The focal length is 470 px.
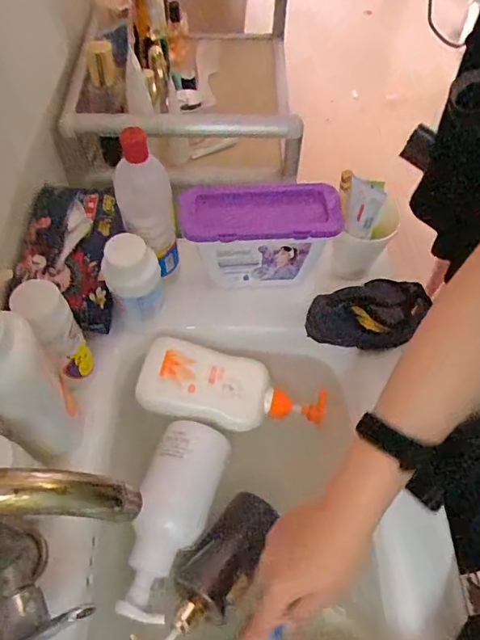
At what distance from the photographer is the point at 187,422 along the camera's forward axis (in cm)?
52.8

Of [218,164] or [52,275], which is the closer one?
[52,275]

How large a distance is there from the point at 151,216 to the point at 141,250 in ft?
0.14

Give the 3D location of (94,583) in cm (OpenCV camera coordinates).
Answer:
(-14.3, 25.9, 46.3)

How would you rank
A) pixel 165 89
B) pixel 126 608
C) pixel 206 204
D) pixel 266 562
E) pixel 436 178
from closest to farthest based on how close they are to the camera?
pixel 266 562 < pixel 126 608 < pixel 206 204 < pixel 165 89 < pixel 436 178

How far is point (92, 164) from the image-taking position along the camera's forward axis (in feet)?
2.27

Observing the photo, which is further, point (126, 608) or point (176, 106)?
point (176, 106)

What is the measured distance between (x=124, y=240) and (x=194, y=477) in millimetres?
260

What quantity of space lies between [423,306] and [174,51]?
0.63m

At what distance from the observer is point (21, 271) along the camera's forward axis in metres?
0.53

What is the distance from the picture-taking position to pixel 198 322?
634 mm

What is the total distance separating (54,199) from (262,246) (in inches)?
10.20

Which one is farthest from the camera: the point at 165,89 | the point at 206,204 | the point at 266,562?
the point at 165,89

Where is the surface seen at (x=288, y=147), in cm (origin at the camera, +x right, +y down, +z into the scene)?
(7.0, -24.7, 67.3)

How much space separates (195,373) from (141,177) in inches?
8.83

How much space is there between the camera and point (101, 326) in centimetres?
54.5

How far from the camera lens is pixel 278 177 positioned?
2.470 feet

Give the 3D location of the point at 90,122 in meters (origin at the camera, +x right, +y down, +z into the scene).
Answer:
(-0.196, -0.259, 0.618)

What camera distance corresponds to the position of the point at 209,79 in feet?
2.99

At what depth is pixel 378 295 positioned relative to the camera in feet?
1.77

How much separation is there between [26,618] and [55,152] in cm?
57.5

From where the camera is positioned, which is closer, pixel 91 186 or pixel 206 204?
pixel 206 204

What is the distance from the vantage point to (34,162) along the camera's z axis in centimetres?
69.3
